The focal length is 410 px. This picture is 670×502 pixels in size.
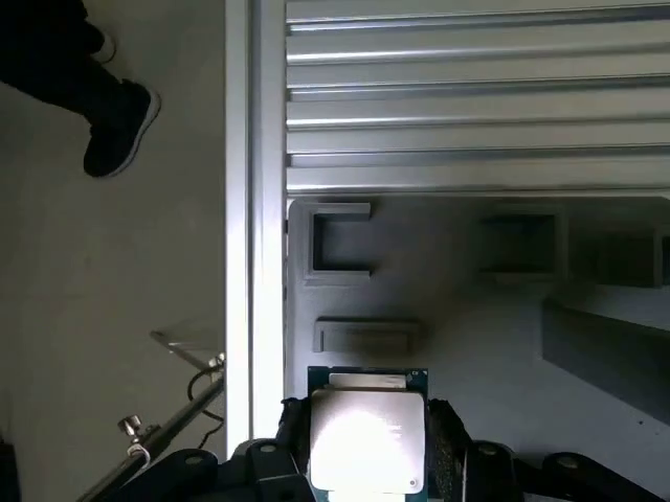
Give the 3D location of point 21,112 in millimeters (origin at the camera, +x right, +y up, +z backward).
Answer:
(-921, 423, -1198)

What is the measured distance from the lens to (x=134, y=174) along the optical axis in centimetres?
115.2

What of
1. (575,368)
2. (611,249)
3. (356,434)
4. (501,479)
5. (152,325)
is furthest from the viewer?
(152,325)

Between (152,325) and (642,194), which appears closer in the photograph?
(642,194)

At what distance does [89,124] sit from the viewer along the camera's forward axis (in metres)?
1.173

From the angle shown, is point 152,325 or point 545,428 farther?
point 152,325

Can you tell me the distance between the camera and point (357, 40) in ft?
0.811

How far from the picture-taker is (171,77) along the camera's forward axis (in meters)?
1.142

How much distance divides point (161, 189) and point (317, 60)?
1012mm

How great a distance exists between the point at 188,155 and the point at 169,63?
0.268m

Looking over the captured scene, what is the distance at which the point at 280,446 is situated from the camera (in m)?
0.110

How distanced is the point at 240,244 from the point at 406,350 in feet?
0.380

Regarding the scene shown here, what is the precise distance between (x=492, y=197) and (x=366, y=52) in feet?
0.374

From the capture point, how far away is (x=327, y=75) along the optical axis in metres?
0.248

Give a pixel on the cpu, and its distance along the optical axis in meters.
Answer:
(366, 424), 0.146 meters

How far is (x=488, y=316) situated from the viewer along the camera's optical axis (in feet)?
0.760

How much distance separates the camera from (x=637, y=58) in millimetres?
236

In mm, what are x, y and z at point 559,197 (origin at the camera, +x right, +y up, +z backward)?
(128, 33, -233)

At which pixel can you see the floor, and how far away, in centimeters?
(106, 294), 115.7 centimeters
